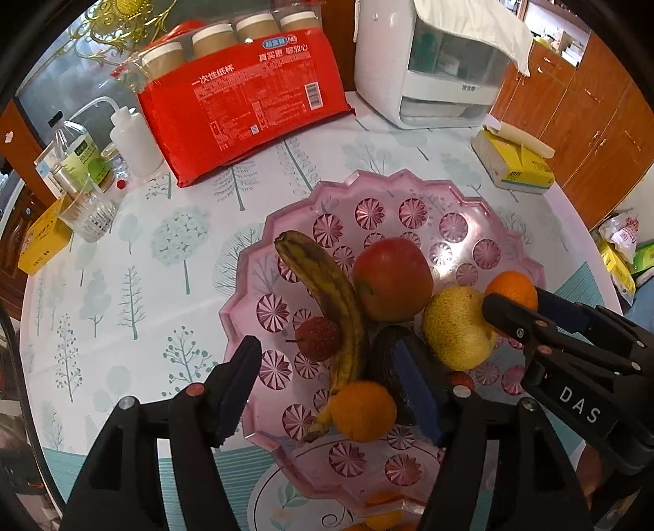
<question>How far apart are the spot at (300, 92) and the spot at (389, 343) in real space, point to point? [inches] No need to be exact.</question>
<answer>around 13 inches</answer>
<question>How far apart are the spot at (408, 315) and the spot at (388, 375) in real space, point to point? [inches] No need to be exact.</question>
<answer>around 2 inches</answer>
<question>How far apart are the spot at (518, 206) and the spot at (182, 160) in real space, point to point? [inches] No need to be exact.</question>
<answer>around 19 inches</answer>
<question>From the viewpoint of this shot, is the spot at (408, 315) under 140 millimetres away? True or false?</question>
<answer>false</answer>
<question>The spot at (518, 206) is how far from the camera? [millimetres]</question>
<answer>around 292 millimetres</answer>
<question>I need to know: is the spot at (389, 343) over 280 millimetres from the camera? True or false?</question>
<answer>false</answer>
